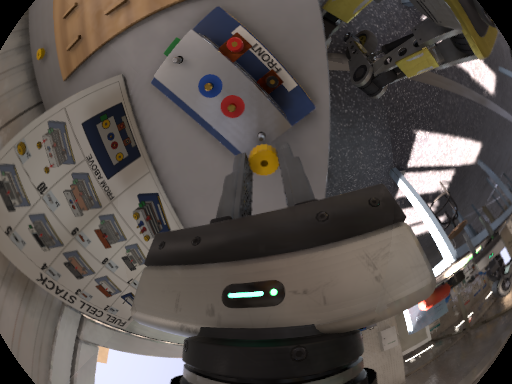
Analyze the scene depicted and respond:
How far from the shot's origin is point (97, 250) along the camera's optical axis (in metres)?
0.20

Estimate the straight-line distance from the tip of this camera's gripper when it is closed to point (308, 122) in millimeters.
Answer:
121

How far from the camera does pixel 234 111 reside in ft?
0.48

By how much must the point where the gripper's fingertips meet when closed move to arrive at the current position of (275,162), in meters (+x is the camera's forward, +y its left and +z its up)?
(-0.008, -0.009, -0.006)

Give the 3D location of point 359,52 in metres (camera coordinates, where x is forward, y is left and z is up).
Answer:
(0.410, -0.369, 0.497)

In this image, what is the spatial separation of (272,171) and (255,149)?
0.02 metres

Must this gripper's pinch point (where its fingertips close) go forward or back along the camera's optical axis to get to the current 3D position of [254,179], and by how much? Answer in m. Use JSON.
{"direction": "forward", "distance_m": 0.142}

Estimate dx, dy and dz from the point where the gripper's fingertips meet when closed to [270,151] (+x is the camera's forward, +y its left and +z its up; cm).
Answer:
(-1.4, -0.5, 0.2)

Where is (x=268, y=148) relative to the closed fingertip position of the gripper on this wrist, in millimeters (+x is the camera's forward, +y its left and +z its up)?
(-12, -3, 5)

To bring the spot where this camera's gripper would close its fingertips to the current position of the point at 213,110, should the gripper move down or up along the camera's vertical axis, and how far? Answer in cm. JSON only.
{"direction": "up", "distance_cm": 4.4}

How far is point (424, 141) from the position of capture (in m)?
0.93

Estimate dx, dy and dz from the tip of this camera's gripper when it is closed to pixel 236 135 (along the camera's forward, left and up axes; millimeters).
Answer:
(13, 25, 24)

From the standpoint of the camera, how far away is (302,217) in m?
0.06

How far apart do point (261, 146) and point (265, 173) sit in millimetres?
24

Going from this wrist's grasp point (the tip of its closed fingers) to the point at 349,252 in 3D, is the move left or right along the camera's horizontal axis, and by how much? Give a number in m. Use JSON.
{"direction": "right", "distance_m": 0.021}

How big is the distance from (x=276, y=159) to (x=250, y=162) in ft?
0.07

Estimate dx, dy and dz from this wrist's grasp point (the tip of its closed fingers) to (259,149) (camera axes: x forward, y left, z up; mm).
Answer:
(-12, 4, 4)

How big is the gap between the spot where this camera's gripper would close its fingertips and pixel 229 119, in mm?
48

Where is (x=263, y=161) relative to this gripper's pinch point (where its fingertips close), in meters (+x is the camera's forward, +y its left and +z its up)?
(0.002, 0.000, -0.003)

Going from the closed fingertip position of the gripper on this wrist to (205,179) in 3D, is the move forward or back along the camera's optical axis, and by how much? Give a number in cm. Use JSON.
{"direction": "forward", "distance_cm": 14.2}
